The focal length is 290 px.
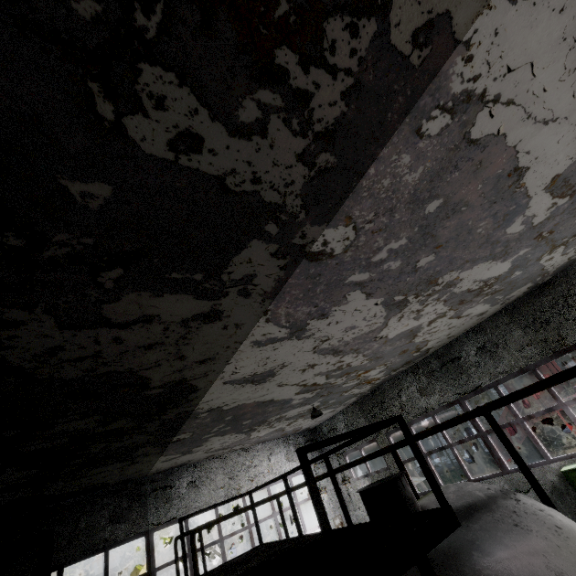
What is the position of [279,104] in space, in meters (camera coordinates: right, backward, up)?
(-0.07, -2.30, 1.44)

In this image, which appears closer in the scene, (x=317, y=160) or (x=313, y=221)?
(x=317, y=160)

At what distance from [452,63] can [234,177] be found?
2110 millimetres

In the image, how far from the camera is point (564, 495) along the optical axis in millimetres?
8275

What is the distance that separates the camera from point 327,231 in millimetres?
3704

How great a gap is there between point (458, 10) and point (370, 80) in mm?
745

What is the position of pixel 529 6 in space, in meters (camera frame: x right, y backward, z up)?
(1.94, -2.34, 2.25)

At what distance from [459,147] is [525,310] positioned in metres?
8.43

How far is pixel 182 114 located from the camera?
2.14 meters

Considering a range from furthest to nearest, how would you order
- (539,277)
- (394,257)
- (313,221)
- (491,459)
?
1. (491,459)
2. (539,277)
3. (394,257)
4. (313,221)

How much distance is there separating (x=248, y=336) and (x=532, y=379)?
17.5m

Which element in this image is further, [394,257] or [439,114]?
[394,257]

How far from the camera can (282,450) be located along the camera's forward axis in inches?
616

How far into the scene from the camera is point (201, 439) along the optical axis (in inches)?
404

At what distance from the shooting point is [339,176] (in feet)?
10.1

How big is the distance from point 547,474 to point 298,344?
8.87m

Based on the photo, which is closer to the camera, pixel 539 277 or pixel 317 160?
pixel 317 160

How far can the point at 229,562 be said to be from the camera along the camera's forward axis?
4.21 meters

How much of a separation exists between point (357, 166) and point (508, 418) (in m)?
19.4

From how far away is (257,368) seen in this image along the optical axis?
663 cm

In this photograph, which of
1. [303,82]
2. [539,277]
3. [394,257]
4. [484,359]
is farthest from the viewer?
[484,359]

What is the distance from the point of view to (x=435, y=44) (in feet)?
7.65

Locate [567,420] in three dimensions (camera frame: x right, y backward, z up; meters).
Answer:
(12.47, -13.01, -5.90)
